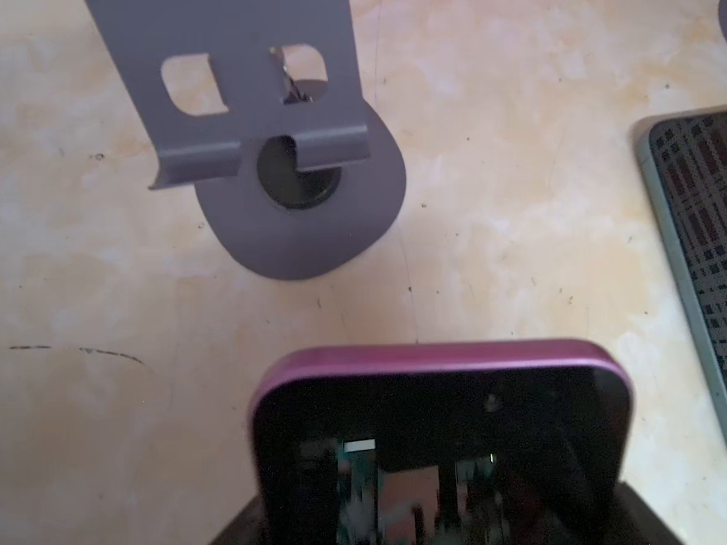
Of the counter at <482, 232> and the grey stand at <256, 124>, the one sitting further away is the counter.
The scene depth at the spot at <66, 157> is 19.6 cm.
Along the camera's viewing axis, the spot at <304, 104> is 12.0 cm out.
Comparing the phone at <439, 414> with the spot at <316, 260>, the nearer to the camera is the phone at <439, 414>.
From the camera's viewpoint, the closer of the spot at <314, 317> and the spot at <622, 444> is the spot at <622, 444>.
Seen from the camera, the spot at <664, 51> lies at a depth of 18.4 cm.
The camera is separated from the spot at <78, 246> by 18.6 cm.
